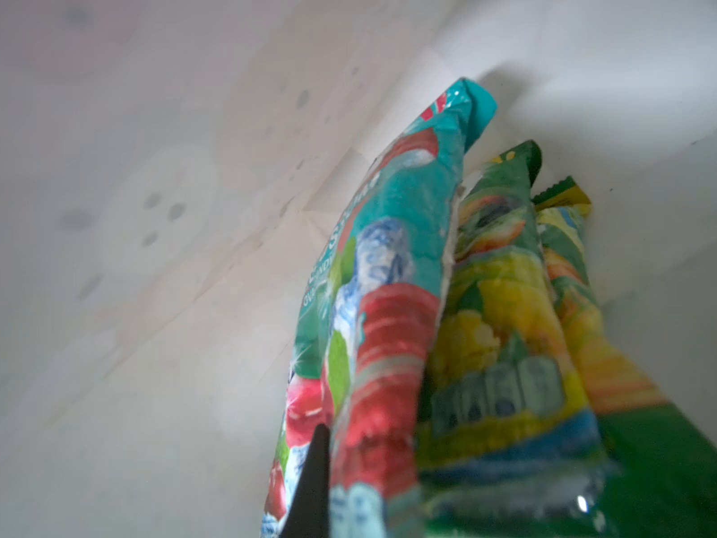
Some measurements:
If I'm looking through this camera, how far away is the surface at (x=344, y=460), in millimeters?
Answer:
63 millimetres
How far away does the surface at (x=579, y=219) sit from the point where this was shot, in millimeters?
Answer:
150 millimetres
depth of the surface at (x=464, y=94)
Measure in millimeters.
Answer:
123 millimetres
